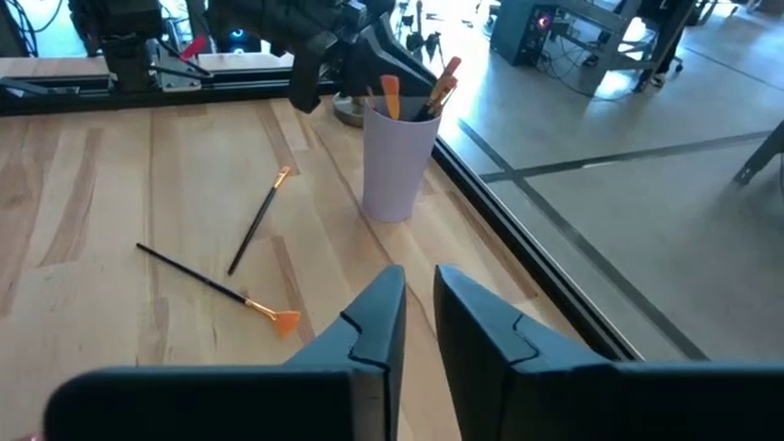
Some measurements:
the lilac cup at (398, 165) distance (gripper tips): 29 centimetres.
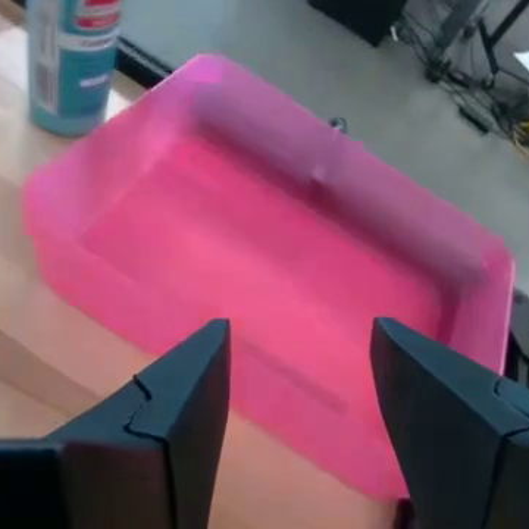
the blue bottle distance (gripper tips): 24 centimetres.
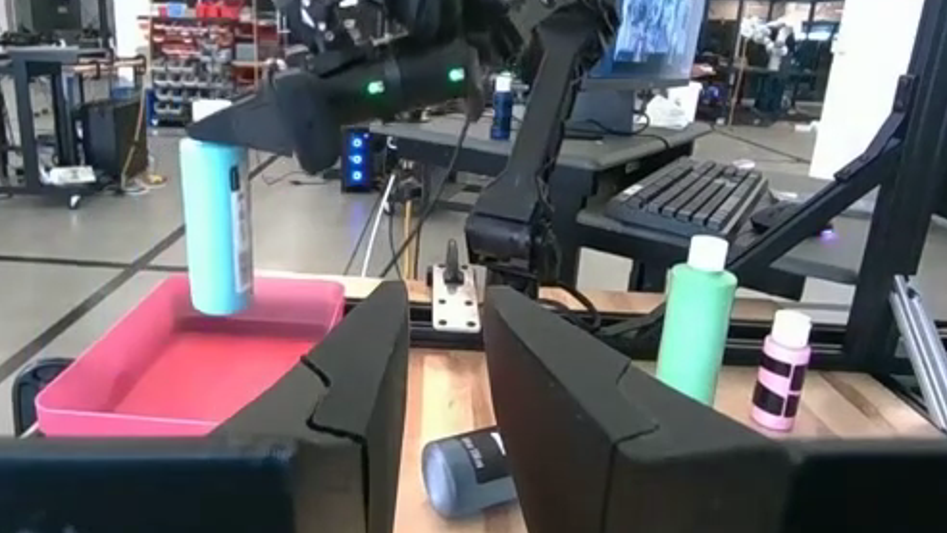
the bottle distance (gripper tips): 37 centimetres.
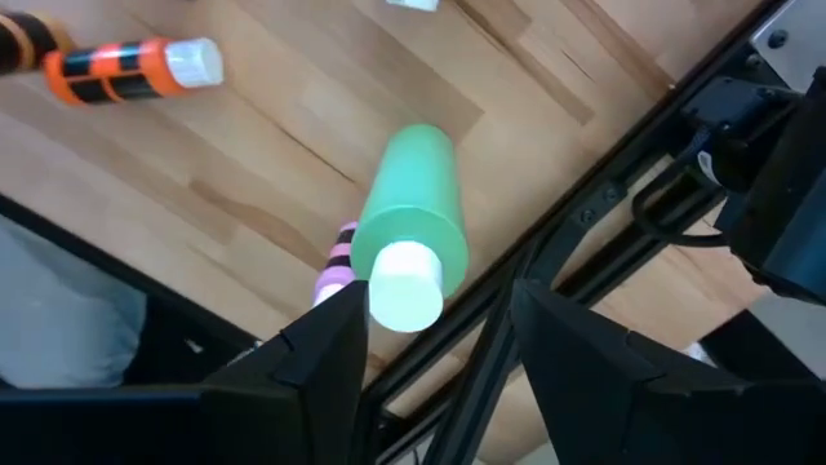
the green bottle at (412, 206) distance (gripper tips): 6 centimetres.
